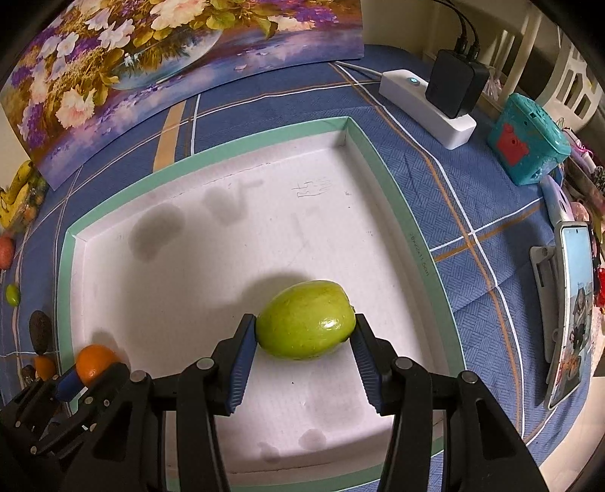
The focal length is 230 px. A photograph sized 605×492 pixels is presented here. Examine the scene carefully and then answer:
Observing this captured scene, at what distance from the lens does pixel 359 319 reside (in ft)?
0.346

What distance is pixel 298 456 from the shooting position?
0.352 feet

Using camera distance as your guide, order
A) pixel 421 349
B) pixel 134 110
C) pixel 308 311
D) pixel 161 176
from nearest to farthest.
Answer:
pixel 308 311 < pixel 421 349 < pixel 161 176 < pixel 134 110

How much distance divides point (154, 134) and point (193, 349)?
0.834 ft

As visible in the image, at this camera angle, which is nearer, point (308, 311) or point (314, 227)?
point (308, 311)

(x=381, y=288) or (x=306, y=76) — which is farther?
(x=306, y=76)

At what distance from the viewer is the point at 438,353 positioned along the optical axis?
11.5 cm

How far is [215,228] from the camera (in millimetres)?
160

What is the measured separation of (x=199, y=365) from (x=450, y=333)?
4.85 inches

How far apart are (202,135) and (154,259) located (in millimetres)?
130

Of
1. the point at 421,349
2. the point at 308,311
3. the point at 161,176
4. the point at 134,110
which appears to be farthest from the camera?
the point at 134,110

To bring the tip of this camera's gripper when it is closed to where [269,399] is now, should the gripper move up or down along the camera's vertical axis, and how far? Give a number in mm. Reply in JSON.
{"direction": "down", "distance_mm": 48}

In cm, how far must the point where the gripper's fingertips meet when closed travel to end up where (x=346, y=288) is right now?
3.4

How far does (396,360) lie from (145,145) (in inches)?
12.38

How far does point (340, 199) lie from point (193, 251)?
0.369 ft

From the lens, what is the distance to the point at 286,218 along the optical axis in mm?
158

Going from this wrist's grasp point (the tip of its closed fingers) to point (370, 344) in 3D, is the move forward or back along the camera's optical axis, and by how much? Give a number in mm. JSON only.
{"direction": "back", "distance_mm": 42}

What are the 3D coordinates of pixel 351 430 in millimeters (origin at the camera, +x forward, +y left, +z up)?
(112, -30, -105)

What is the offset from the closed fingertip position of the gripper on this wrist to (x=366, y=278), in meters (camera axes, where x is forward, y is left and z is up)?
(0.012, -0.040, 0.024)

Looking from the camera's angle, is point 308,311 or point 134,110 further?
point 134,110

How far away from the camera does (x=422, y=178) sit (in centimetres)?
16.2

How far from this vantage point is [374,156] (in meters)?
0.141

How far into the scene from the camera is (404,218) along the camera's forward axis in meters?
0.130

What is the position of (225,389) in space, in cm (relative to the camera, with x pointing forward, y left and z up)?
(6.5, 2.5, -4.3)

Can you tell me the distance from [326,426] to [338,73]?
1.216 ft

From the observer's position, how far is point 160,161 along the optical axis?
0.609 feet

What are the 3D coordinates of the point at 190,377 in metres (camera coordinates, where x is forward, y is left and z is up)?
(0.065, 0.038, -0.040)
